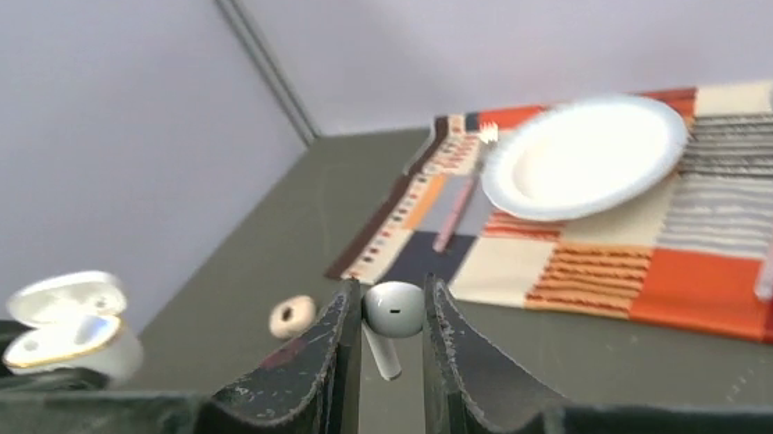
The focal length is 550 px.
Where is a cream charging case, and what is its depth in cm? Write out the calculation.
Pixel: (71, 310)
Opposite edges: (72, 367), (79, 273)
Span in pixels = √((79 - 72)² + (367 - 273)²) = 94 px
Actual span ≈ 4.1 cm
Distance = focal length · actual span / span in pixels = 550 · 4.1 / 94 = 24.0 cm
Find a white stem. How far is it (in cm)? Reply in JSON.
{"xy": [384, 351], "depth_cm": 15.7}
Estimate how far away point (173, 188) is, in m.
0.832
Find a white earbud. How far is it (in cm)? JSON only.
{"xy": [392, 309], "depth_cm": 14.8}
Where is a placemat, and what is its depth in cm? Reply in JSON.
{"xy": [670, 258], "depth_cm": 46.3}
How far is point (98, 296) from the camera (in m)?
0.243
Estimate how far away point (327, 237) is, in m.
0.728
